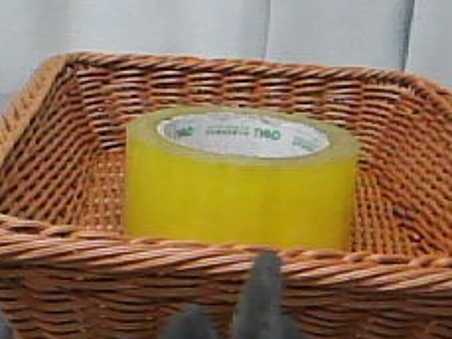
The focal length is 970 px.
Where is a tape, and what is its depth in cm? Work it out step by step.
Location: (239, 174)
Edge pixels: (126, 168), (356, 185)
Size in the image = √((356 - 126)² + (185 - 168)²) = 231 px
True size ≈ 10.5 cm
Depth = focal length × true size / size in the image = 970 × 10.5 / 231 = 44.1 cm
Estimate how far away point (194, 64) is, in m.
0.61
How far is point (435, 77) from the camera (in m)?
0.80
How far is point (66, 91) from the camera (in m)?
0.58
